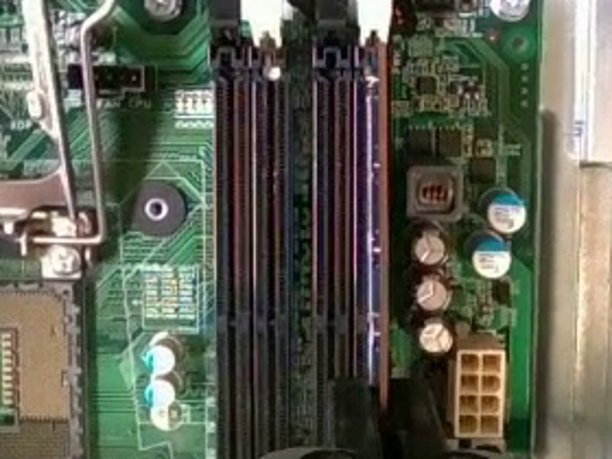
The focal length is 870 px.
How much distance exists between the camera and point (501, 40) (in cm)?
17.6

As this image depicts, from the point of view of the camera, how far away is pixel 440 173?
174 mm

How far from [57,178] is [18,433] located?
0.058 meters

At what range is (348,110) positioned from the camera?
16.7cm

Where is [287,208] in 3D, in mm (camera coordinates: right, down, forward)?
(-4, -4, 175)

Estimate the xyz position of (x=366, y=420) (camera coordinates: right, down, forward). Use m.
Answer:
(0.010, 0.031, 0.144)

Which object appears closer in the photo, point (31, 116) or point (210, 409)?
point (31, 116)

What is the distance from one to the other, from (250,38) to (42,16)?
38 millimetres

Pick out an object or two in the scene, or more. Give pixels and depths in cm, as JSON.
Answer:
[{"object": "white connector", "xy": [477, 396], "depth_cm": 17.5}]

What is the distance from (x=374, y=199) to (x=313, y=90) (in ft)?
0.082

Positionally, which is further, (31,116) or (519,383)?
(519,383)

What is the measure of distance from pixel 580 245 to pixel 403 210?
0.149 feet

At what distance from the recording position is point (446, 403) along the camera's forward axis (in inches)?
7.06

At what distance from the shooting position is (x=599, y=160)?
7.23 inches

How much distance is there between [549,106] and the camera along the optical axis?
186 mm

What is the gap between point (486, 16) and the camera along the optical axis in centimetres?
17.6

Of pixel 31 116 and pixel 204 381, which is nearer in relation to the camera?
pixel 31 116

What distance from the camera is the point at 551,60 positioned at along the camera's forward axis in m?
0.184
